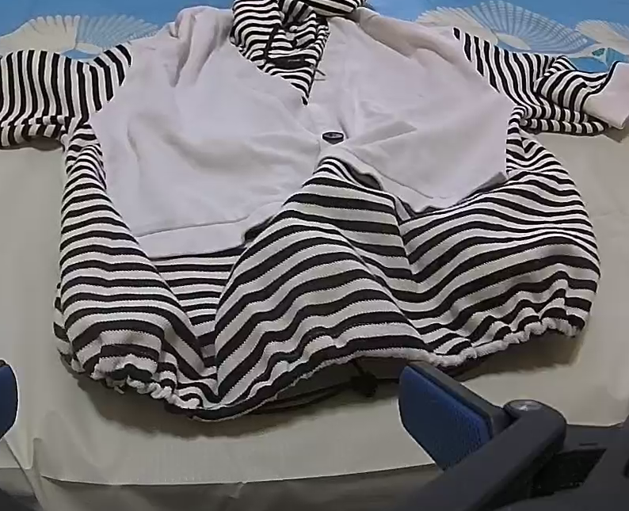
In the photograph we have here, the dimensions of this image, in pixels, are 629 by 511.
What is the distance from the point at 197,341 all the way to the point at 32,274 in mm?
153

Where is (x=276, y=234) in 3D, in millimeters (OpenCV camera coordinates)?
(-27, -15, 413)

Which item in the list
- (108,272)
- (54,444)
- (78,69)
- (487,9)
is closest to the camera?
(54,444)

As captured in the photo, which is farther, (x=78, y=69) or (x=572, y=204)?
(x=78, y=69)

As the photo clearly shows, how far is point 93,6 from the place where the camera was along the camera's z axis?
32.57 inches

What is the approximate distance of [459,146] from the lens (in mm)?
548

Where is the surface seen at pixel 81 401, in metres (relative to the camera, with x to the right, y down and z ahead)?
(-0.146, 0.095, 0.350)

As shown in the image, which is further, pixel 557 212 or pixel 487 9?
pixel 487 9

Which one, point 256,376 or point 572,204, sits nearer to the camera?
point 256,376

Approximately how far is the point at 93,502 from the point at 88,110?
416 millimetres

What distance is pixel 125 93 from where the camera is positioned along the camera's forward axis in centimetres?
60.1

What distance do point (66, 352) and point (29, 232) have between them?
145 mm

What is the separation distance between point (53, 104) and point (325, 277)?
15.11 inches

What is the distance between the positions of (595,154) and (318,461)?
46.6 cm

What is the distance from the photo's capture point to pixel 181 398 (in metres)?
0.354

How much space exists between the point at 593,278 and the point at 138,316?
33.1cm

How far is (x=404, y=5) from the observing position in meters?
0.889

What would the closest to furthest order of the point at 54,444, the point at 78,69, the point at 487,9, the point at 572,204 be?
the point at 54,444
the point at 572,204
the point at 78,69
the point at 487,9

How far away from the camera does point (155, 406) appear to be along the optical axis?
35.4 cm

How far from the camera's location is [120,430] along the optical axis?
1.110ft

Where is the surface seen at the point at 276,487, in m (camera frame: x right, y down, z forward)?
(-0.018, 0.135, 0.326)

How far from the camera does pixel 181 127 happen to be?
1.887ft

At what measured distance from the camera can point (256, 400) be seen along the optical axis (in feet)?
1.163
